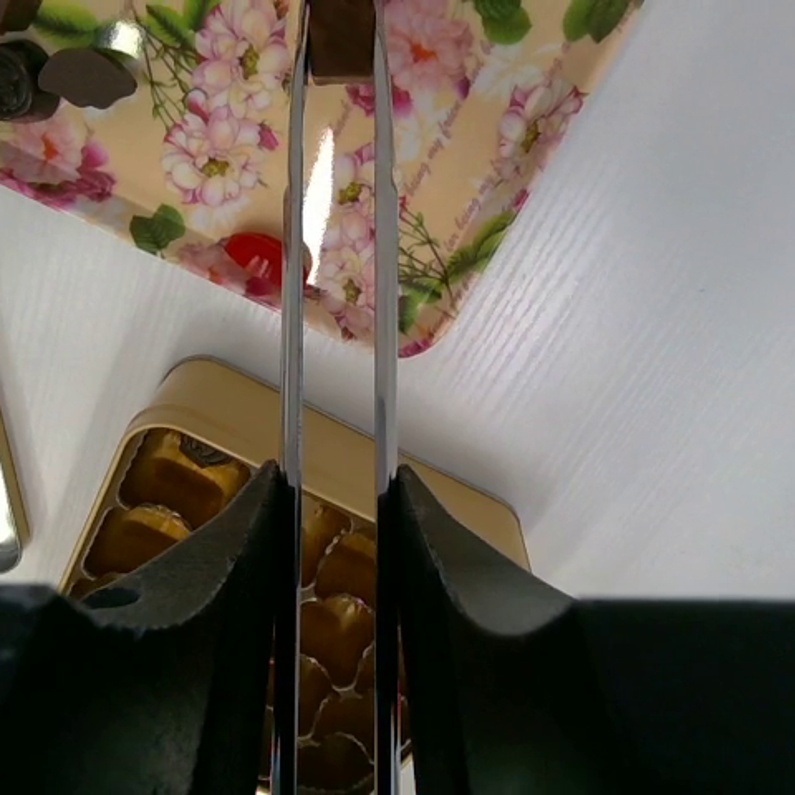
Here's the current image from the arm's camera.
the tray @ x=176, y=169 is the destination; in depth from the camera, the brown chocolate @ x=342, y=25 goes farther
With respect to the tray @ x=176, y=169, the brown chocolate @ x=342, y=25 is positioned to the right in the frame.
